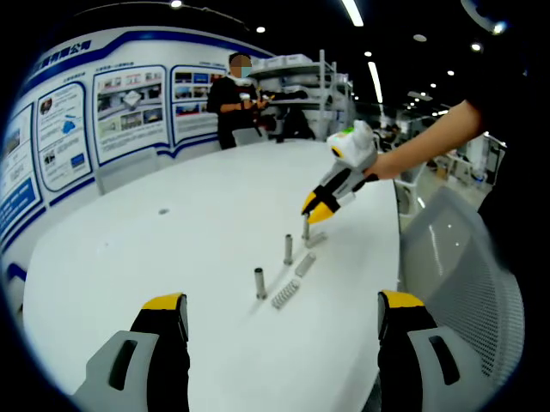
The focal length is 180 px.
Depth of the surface at column 245, row 163 from the viewer in m? Leave out the unit. -> 0.91
Estimate the distance between the camera and the surface at column 282, row 154. Measure in m. Leave out the unit. -> 1.12
is the surface at column 291, row 59 closer than 1.1 m to the camera
Yes or no? -> no
The surface at column 184, row 148 is how far from the surface at column 282, row 154 in m? Leave out the unit. -> 1.64
